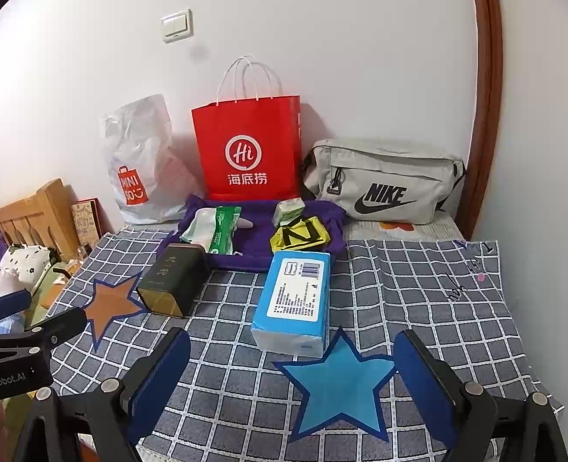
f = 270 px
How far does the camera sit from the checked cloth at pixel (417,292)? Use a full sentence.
The checked cloth at pixel (417,292) has a depth from the camera of 39.8cm.
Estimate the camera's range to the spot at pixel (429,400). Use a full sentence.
Measured from the camera, the spot at pixel (429,400) is 6.8cm away.
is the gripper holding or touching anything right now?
nothing that i can see
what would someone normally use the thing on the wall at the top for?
switching lights on and off
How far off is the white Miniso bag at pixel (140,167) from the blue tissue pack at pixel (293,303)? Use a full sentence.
The segment joining the blue tissue pack at pixel (293,303) and the white Miniso bag at pixel (140,167) has a length of 46.8cm.
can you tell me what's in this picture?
a checked cloth with star shapes on it has bags, a purple tray of packets and a couple of boxes on top, with black gripper parts at the bottom edges.
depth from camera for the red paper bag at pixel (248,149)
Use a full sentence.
The range from the camera to the red paper bag at pixel (248,149) is 57.9cm.
